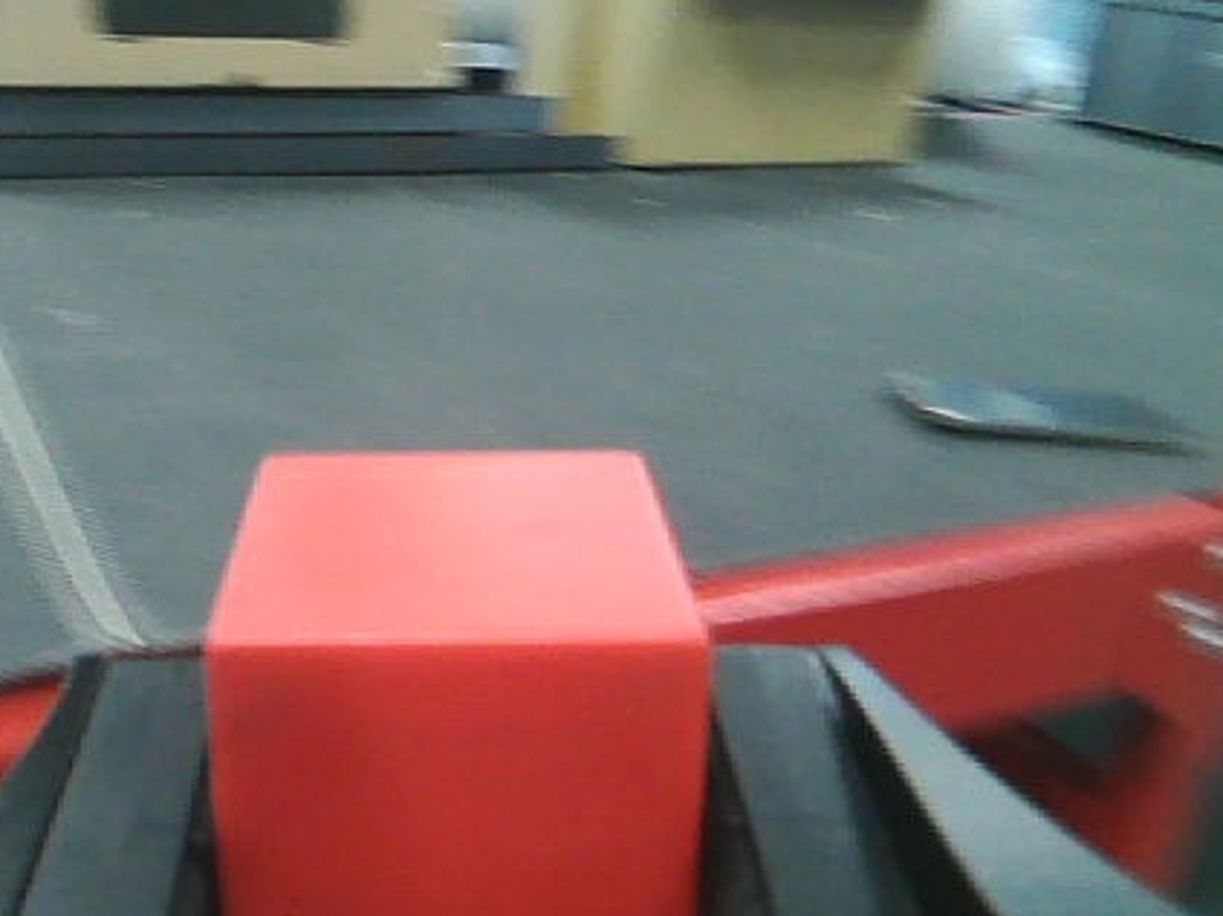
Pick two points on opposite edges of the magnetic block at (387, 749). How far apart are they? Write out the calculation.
Physical size: about 3.3 cm
Opposite edges: (212, 749), (704, 749)
Size in the image = 704 - 212 = 492 px
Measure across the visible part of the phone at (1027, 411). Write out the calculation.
Physical size: about 18.5 cm
Opposite edges: (898, 399), (1183, 426)
Size in the image = sqrt((1183 - 898)^2 + (426 - 399)^2) = 286 px
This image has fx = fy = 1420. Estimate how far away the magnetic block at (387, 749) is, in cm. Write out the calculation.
Depth = focal length * physical size / size in the image = 1420 * 3.3 / 492 = 9.5 cm
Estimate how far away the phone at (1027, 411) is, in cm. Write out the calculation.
Depth = focal length * physical size / size in the image = 1420 * 18.5 / 286 = 91.9 cm
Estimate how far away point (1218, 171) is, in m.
1.96
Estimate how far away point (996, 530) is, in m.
0.77
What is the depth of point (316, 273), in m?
1.18
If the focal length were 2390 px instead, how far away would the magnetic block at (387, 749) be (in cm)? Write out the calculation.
Depth = focal length * physical size / size in the image = 2390 * 3.3 / 492 = 16.0 cm
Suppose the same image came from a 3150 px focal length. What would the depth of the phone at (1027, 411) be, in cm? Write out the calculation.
Depth = focal length * physical size / size in the image = 3150 * 18.5 / 286 = 203.8 cm
